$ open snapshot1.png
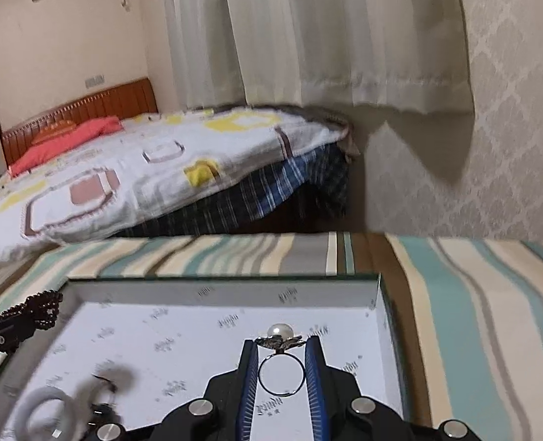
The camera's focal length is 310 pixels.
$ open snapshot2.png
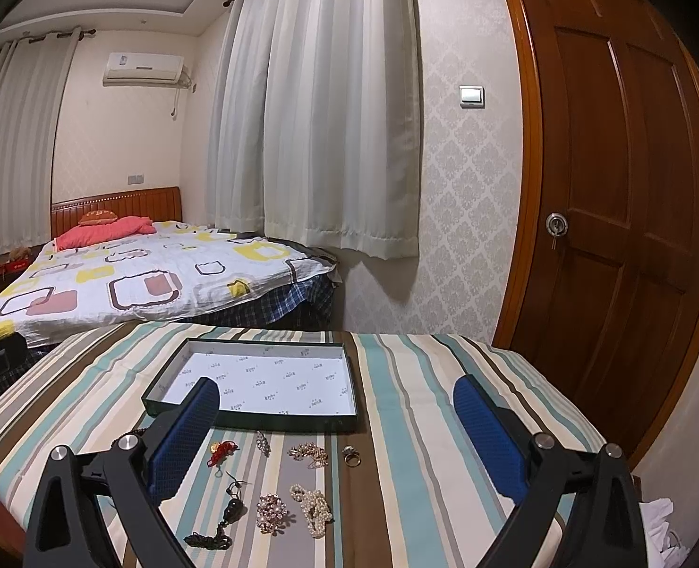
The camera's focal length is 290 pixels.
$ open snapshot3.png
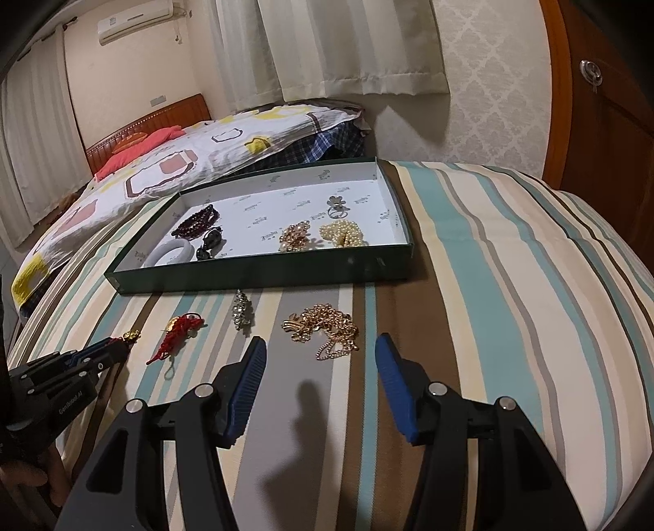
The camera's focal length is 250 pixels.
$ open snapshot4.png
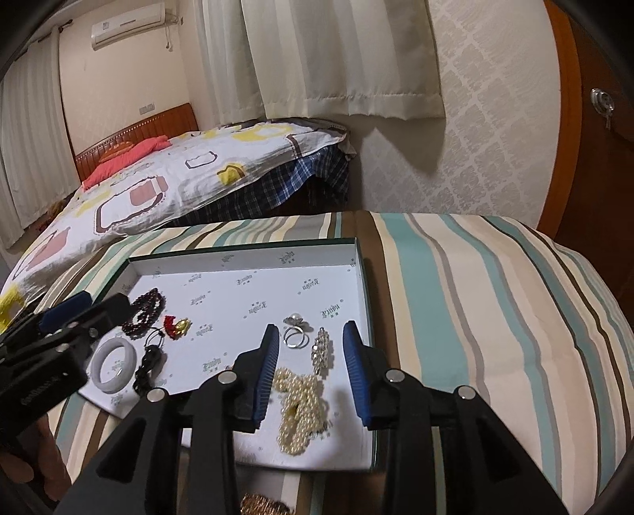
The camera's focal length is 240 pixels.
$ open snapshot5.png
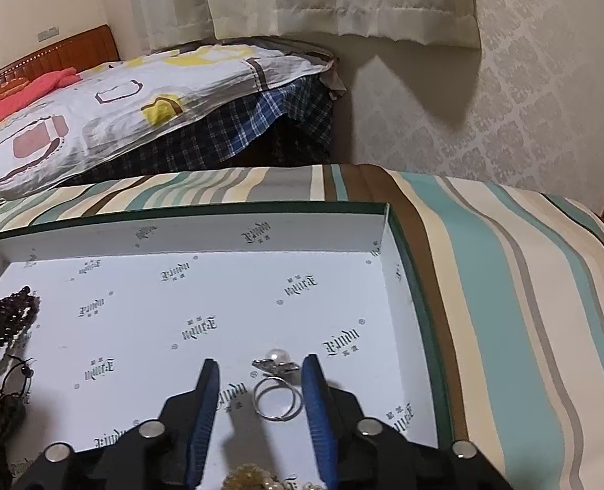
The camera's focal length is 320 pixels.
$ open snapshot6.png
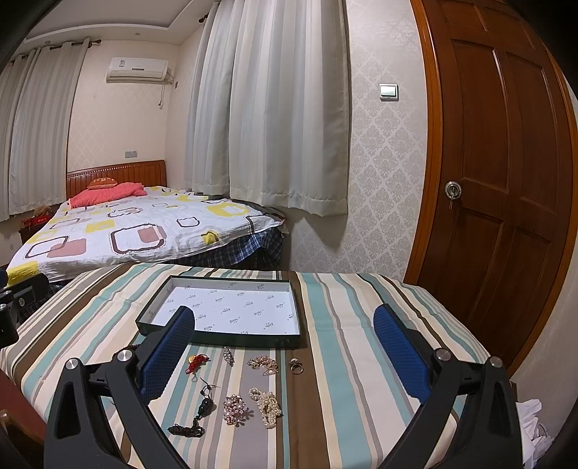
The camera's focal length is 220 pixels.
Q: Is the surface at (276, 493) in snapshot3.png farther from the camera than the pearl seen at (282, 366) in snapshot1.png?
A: no
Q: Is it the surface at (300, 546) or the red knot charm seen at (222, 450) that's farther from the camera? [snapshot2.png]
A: the red knot charm seen at (222, 450)
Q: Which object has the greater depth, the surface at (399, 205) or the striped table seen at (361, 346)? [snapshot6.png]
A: the surface at (399, 205)
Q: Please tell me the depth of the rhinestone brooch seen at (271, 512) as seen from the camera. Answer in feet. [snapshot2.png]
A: 0.8ft
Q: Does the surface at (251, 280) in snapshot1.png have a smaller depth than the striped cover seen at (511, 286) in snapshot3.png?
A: no
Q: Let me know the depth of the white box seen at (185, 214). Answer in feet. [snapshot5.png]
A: 0.6ft
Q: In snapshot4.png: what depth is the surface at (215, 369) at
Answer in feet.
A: 0.6ft
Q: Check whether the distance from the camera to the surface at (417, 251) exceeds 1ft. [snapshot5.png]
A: no
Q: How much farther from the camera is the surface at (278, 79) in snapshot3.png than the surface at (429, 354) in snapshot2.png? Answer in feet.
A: 1.4ft
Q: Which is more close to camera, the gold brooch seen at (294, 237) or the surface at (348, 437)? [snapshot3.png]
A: the surface at (348, 437)
